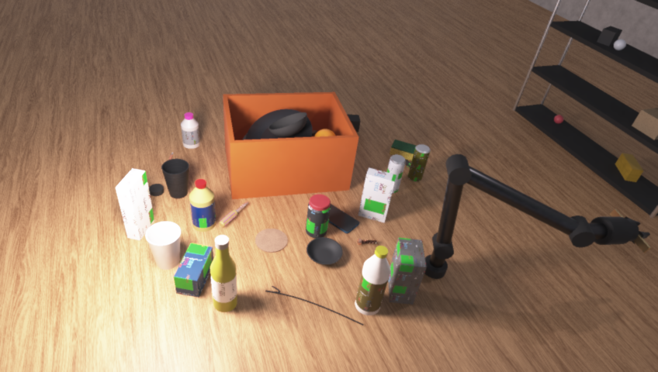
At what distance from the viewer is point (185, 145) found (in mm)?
1665

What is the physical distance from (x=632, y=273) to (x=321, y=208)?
0.993m

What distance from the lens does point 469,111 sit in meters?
2.132

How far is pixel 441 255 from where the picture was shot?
4.111 ft

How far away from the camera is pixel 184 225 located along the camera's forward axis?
4.481 feet

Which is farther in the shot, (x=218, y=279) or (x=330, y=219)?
(x=330, y=219)

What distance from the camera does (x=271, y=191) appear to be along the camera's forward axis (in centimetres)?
149.8

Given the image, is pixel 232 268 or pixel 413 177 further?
pixel 413 177

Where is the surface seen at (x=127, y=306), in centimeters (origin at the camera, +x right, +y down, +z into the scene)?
(-50.0, 30.0, 113.2)

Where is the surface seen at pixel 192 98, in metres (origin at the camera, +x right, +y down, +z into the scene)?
(-0.586, -0.373, 1.950)

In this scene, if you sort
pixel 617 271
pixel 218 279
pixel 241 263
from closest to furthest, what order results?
pixel 218 279 → pixel 241 263 → pixel 617 271

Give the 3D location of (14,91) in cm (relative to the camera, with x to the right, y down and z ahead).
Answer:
(-127.0, -38.1, 184.0)

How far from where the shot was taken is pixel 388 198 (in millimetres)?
1410

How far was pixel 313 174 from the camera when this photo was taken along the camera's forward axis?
1498 millimetres

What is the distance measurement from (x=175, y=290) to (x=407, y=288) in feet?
1.964

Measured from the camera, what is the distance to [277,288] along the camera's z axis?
1219 mm

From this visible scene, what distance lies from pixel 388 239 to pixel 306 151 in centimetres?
37.5

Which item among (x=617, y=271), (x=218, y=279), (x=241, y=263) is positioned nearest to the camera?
(x=218, y=279)

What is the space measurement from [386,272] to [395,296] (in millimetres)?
147

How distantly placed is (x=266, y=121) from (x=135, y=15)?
5.063 feet

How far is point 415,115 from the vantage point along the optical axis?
204.6cm

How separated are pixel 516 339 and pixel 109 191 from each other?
1271 mm
